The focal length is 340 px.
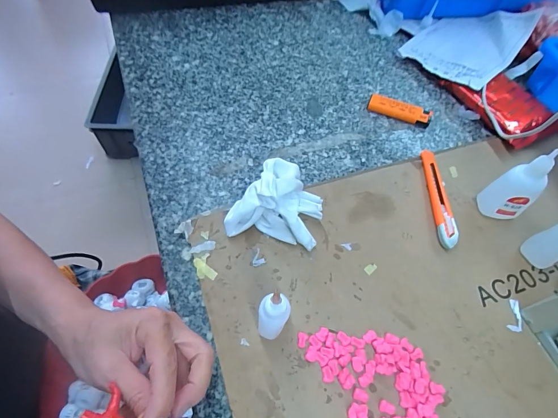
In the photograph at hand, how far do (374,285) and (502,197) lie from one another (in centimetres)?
15.9

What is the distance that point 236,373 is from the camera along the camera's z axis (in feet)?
0.901

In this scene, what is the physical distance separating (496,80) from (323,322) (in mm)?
396

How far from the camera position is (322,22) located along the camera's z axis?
1.774 feet

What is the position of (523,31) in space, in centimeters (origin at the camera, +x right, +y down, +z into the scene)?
(34.6, -25.2, 47.7)

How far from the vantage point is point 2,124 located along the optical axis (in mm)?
1638

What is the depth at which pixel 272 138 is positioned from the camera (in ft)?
1.358

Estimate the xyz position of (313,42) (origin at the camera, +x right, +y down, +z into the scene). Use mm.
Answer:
(52, -255, 512)

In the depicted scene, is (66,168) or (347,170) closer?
(347,170)

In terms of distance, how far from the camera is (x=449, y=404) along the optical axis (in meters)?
0.271

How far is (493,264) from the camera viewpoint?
334mm

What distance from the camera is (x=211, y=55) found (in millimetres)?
488

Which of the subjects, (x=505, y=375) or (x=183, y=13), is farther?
(x=183, y=13)

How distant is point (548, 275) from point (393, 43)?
1.247 ft

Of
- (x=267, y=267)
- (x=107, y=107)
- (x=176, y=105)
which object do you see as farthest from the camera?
(x=107, y=107)

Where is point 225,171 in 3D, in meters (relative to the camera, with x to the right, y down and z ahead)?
(-0.062, -0.043, 0.387)

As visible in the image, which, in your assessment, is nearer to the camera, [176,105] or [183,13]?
[176,105]

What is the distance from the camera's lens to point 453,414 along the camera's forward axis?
267mm

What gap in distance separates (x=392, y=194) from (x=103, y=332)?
11.72 inches

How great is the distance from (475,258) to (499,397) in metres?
0.123

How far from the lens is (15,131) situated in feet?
5.352

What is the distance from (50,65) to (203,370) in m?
2.102

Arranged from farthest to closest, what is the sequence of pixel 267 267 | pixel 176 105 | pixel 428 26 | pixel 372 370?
pixel 428 26
pixel 176 105
pixel 267 267
pixel 372 370
